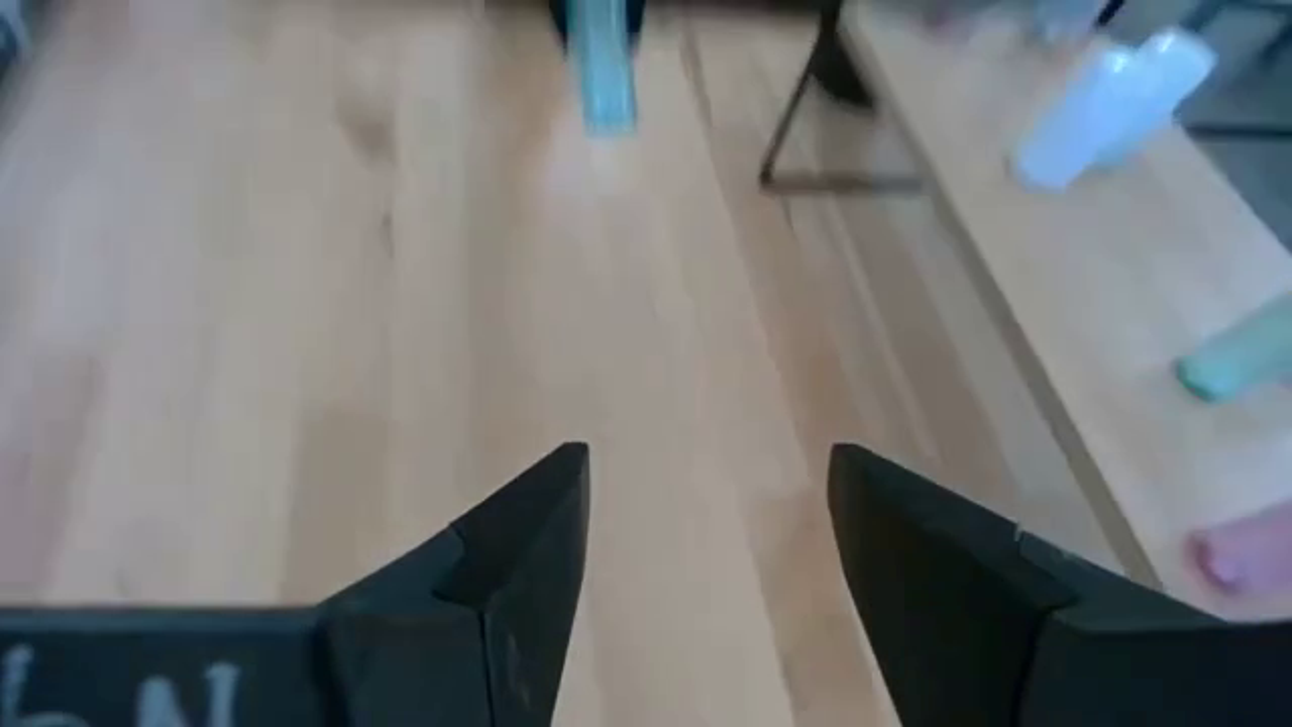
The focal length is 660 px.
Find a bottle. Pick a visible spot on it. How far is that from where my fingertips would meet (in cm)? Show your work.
Where the fingertips would meet: at (709, 469), depth ≈ 10.9 cm
Bottle: at (1083, 122), depth ≈ 30.5 cm
Ahead = object depth - fingertip depth = 30.5 - 10.9 = 19.6 cm
Right of the fingertips ≈ 19.6 cm
Down from the fingertips ≈ -13.0 cm
Straight-line distance = √(ahead² + right² + down²) = √(19.6² + 19.6² + (-13.0)²) = 30.6 cm
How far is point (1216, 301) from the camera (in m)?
0.310
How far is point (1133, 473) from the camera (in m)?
0.248
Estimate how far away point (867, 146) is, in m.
0.569
